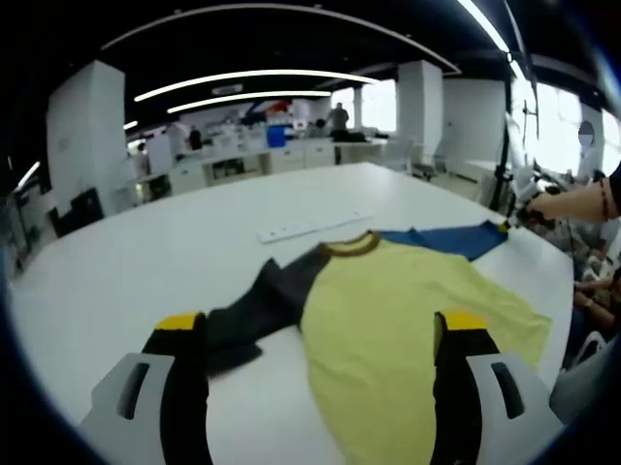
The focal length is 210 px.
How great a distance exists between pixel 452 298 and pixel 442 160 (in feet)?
11.68

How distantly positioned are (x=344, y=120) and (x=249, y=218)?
4.52 m

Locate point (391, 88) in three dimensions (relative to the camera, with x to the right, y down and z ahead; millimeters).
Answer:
(1885, -3580, 4191)

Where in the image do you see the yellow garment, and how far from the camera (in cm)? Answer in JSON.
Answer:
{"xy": [408, 310], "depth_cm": 24.9}

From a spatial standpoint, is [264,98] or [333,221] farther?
[264,98]

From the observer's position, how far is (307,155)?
229.3cm

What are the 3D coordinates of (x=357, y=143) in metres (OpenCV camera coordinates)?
(0.520, -1.109, 2.545)

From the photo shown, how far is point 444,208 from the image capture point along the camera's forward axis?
559 mm

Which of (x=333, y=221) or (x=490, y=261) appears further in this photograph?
(x=333, y=221)

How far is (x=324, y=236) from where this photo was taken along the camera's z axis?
0.44 meters

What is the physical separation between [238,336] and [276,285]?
0.09 m

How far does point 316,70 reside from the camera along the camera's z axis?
4376 mm

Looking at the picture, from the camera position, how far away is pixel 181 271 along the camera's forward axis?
0.34 meters

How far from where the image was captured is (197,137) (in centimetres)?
459.0

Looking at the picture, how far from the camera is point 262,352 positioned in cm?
20.6

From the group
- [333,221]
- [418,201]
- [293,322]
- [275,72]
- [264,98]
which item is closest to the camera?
[293,322]

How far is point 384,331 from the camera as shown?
8.79 inches

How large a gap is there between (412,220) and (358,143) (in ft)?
7.70
